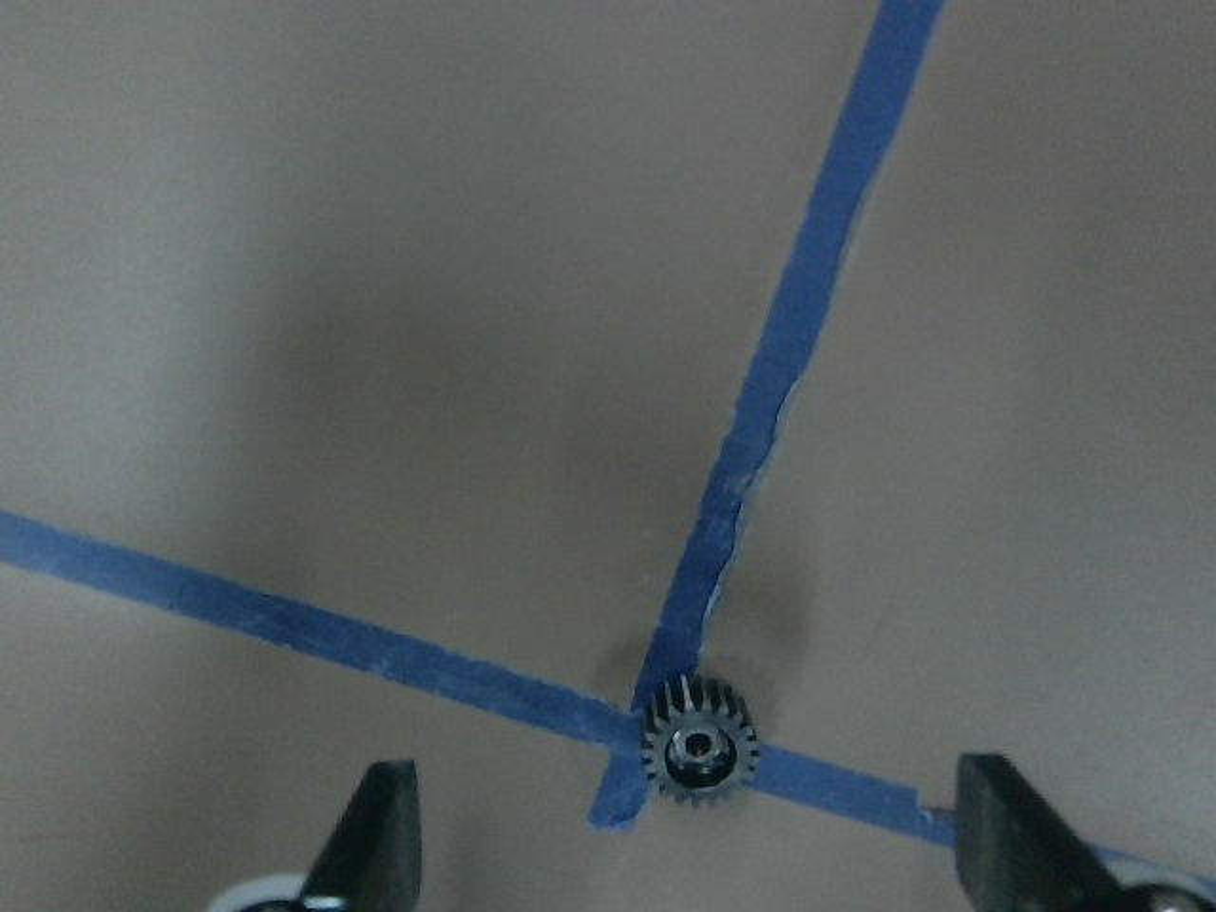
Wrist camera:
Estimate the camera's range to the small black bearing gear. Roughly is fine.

0.17 m

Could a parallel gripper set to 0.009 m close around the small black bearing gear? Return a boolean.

False

